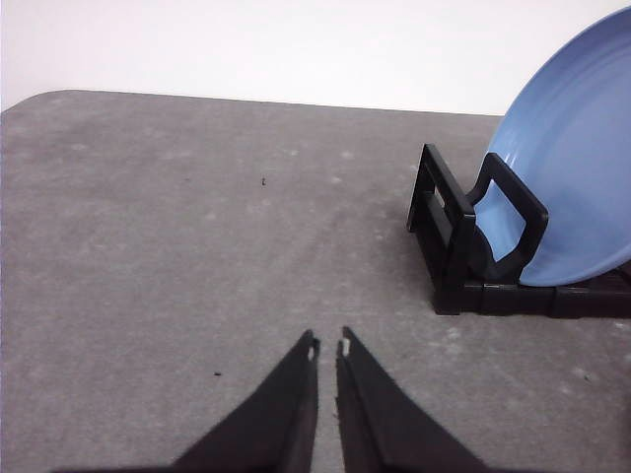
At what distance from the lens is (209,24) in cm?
63.4

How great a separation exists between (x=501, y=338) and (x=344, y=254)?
0.432 ft

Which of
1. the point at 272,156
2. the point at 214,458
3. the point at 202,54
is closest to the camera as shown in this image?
the point at 214,458

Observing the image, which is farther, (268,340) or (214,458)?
(268,340)

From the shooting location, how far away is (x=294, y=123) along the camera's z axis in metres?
0.620

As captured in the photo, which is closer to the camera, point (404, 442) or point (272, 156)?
point (404, 442)

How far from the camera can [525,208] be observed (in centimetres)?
30.3

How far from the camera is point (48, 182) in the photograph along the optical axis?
428 mm

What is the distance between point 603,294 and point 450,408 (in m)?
0.147

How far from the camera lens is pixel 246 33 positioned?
641 millimetres

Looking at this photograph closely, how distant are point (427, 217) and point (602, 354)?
0.501 ft

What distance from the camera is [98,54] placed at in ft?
2.143

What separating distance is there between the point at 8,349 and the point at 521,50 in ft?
2.302

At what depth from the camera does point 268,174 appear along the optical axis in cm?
47.8

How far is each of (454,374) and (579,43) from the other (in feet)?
0.879

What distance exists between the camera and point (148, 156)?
49.5 centimetres

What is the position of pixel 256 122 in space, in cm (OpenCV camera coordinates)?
(-9.8, -15.5, 61.3)

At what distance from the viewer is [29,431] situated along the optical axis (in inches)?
8.54

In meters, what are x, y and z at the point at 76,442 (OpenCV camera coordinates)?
(-0.120, 0.099, 0.214)

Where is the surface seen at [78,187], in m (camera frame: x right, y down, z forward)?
(-0.235, -0.046, 0.424)

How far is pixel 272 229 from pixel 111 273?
12.9cm

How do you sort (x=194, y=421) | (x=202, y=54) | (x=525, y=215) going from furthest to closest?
(x=202, y=54)
(x=525, y=215)
(x=194, y=421)

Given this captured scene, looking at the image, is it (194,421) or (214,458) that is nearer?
(214,458)
